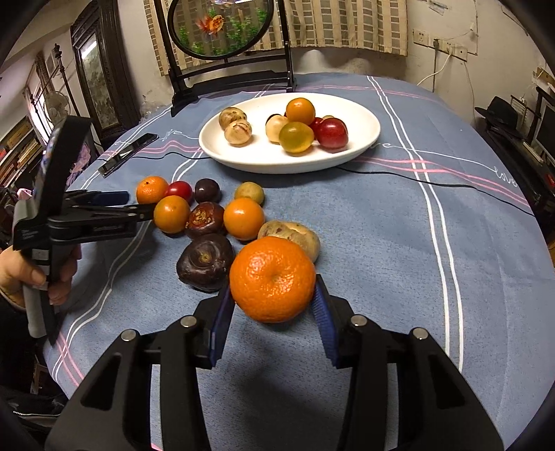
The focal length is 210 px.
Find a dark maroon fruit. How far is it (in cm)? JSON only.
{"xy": [207, 188], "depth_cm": 21.1}
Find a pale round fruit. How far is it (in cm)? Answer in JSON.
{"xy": [249, 190], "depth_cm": 19.7}
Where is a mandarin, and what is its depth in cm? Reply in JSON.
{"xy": [272, 278], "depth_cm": 9.7}
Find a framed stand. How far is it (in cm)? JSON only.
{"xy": [186, 94], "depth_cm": 52.5}
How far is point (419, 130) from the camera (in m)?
0.26
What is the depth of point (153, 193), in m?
0.22
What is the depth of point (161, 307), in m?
0.15
